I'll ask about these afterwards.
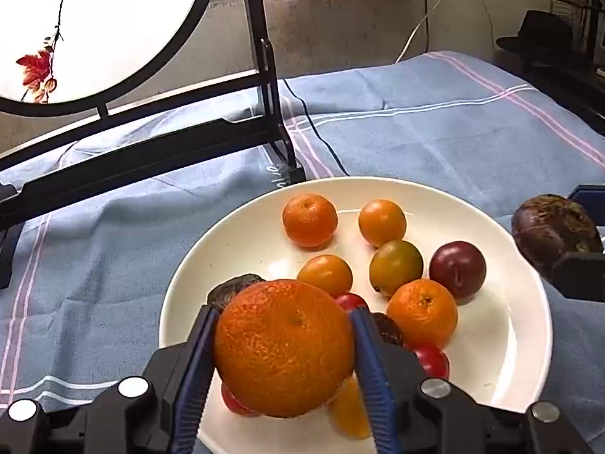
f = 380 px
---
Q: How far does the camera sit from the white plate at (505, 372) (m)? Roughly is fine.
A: 0.19
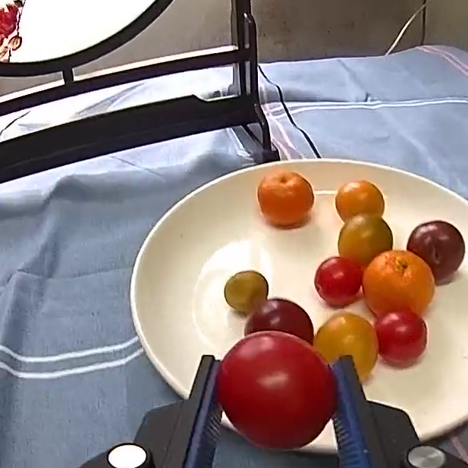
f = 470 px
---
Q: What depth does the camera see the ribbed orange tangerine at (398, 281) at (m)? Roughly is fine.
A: 0.27
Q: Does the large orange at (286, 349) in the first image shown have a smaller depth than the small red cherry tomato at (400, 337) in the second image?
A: Yep.
